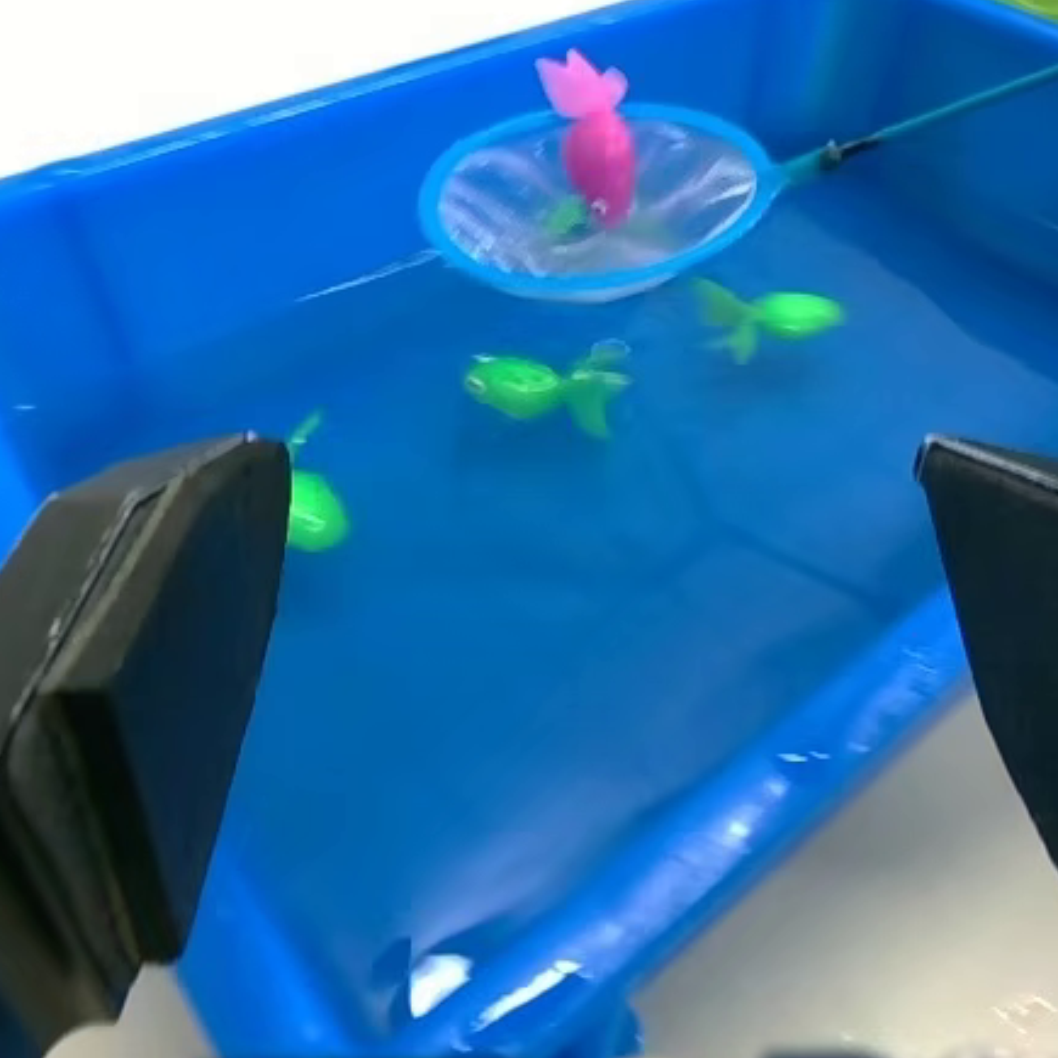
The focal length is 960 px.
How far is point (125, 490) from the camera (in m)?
0.073
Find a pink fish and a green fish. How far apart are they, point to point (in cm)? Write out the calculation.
Pink fish: at (597, 152), depth ≈ 22.2 cm
Green fish: at (526, 390), depth ≈ 23.0 cm
Offset across the image ≈ 5.7 cm
Depth offset = 23.0 − 22.2 = 0.8 cm
Straight-line distance = √(offset across the image² + depth offset²) = √(5.7² + 0.8²) = 5.8 cm
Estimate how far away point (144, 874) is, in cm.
6.5
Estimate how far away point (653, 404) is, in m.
0.235
